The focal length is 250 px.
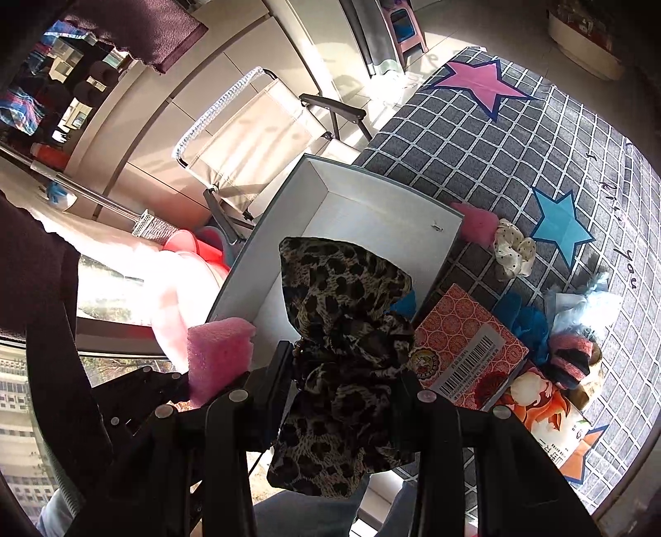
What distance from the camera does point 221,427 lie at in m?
0.06

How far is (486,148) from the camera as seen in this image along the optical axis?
30.9 cm

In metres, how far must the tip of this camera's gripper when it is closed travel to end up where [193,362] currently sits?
0.09

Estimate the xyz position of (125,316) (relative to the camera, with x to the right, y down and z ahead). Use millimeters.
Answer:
(-1071, 177, 978)

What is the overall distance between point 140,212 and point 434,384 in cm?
118.1

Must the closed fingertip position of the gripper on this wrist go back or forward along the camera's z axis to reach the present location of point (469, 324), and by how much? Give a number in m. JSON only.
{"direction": "forward", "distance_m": 0.025}

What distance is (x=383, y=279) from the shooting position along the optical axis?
0.342 ft

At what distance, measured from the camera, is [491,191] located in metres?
0.30

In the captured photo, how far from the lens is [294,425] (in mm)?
90

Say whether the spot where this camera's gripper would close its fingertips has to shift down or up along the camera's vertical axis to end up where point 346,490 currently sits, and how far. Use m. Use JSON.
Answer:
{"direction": "down", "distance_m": 0.051}

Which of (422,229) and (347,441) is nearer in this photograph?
(347,441)

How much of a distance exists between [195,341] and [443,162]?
0.39 metres

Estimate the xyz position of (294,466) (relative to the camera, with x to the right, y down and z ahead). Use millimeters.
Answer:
(-15, 74, 81)

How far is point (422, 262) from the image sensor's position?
0.31m

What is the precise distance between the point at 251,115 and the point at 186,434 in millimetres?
826

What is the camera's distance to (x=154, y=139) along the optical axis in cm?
69.5

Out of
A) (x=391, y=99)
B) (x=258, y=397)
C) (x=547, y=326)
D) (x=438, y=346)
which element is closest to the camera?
(x=258, y=397)

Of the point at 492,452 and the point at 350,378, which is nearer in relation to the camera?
the point at 492,452

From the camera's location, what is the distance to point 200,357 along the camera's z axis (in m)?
0.14

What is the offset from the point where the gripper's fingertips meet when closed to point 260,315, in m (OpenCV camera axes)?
(-0.113, 0.016, 0.247)

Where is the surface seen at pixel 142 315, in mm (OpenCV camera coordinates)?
(-1020, 182, 1071)

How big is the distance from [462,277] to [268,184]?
70.0cm

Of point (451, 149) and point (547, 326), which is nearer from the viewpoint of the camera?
point (547, 326)

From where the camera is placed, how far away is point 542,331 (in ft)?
0.73

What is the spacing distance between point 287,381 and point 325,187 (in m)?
0.32

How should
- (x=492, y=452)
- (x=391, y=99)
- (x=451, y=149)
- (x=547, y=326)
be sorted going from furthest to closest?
(x=391, y=99) > (x=451, y=149) > (x=547, y=326) > (x=492, y=452)

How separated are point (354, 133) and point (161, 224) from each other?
98.0cm
